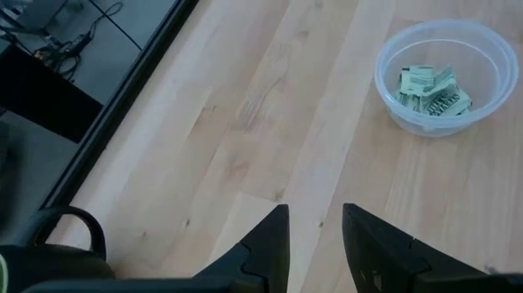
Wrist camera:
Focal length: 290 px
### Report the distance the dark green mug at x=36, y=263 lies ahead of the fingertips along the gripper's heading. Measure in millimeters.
80 millimeters.

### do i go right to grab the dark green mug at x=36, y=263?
No.

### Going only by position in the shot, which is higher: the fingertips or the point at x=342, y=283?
The fingertips.

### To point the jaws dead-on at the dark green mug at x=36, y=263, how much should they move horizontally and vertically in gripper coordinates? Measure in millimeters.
Left: 200 millimeters; down: 90 millimeters.

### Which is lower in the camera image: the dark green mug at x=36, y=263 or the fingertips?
The dark green mug at x=36, y=263.

